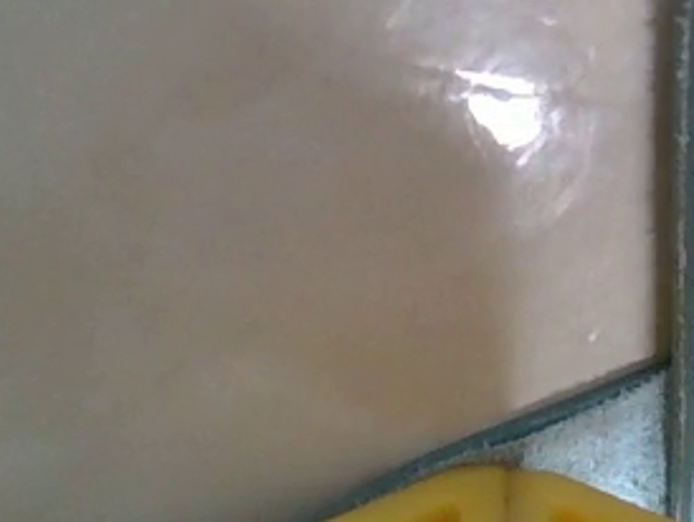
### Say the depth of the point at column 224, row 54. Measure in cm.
6.4 centimeters

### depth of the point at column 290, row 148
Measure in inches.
2.7 inches

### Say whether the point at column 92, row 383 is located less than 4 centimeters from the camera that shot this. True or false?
false

